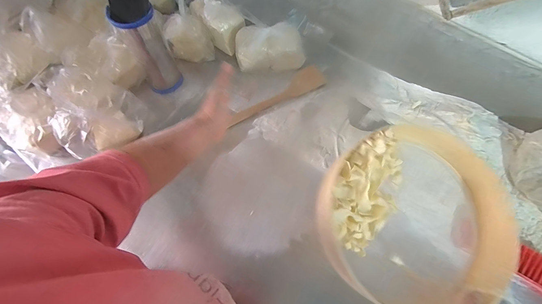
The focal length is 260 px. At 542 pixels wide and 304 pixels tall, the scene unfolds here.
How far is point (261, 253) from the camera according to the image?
1.712 feet

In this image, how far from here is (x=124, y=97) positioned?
2.027 ft

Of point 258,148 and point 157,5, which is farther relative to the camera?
point 157,5

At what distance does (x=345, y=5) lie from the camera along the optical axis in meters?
0.691

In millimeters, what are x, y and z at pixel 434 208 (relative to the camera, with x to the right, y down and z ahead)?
(377, 131, 592)

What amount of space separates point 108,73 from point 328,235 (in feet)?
2.148

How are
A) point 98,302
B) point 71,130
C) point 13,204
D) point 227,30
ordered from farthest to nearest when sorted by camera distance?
point 227,30 → point 71,130 → point 13,204 → point 98,302

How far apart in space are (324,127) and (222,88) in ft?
1.090

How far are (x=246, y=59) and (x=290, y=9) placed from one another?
0.230 m

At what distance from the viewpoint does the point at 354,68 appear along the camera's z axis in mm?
757

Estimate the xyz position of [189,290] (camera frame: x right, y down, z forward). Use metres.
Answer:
(-0.085, 0.145, 0.267)

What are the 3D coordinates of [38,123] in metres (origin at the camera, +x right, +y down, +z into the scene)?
(-0.539, -0.067, 0.594)

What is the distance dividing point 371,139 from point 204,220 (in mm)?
384

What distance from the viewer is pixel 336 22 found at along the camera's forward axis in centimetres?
74.2

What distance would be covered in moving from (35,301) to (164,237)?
1.322ft

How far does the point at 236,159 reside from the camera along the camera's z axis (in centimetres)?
63.9

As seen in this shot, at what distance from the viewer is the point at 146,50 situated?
59.4 cm

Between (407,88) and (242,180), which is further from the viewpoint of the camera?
(407,88)

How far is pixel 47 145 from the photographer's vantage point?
1.919 ft

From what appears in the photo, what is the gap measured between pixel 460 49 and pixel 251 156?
1.817ft

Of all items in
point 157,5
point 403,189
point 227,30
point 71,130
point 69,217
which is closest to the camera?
point 69,217

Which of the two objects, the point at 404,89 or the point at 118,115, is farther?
the point at 404,89

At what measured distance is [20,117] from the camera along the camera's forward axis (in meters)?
0.587
